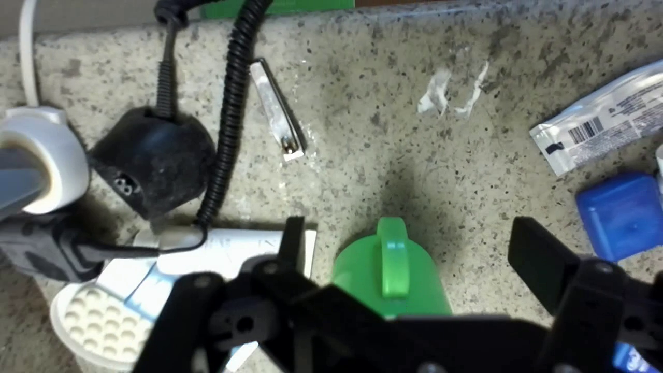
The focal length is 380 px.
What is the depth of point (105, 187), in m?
0.25
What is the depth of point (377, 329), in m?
0.08
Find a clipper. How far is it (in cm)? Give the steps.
Pixel: (276, 112)
Edges: (255, 62), (296, 158)
Apparent size = √((296 - 255)² + (158 - 62)²) = 104 px
Real size ≈ 5.7 cm
Distance from the camera = focal length × real size / apparent size = 380 × 5.7 / 104 = 20.8 cm
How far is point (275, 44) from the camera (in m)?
0.21
